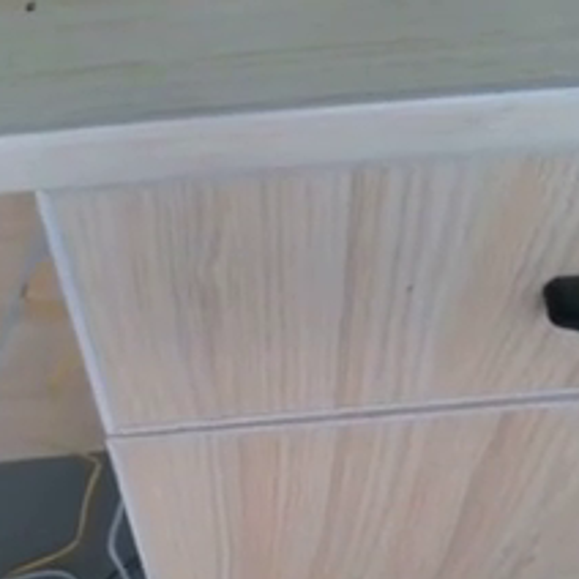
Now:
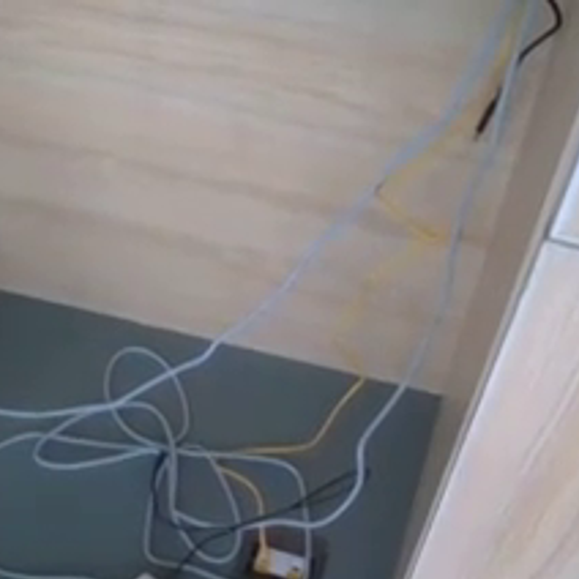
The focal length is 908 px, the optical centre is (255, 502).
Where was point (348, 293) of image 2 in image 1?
[53, 384]
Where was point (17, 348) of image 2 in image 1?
out of view
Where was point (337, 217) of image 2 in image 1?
[5, 320]
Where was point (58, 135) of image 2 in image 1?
out of view
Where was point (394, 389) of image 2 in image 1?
hidden
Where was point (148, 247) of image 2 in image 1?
out of view
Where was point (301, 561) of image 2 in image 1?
out of view
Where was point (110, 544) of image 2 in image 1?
out of view
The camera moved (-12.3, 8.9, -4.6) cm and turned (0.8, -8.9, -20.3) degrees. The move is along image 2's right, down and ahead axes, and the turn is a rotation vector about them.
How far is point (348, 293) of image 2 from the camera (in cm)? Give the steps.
In image 1: (53, 384)
Lens distortion: small
Corrected for the turn = (53, 384) rotated by (-0.8, 8.9, 20.3) degrees = (244, 362)
Shift in x = 244 - 348 = -104 px
Pixels from centre = 244 - 255 = -11 px
Depth = (focal length * move right - pixels from centre * move ahead) / shift = (908 * (-12.3) - (-11) * (-4.6)) / (-104) = (-11168.4 - 50.6) / (-104) = -11219 / (-104) = 107.9 cm
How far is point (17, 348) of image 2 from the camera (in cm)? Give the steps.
In image 1: out of view, so can't triangulate
Depth ≈ 121.5 cm
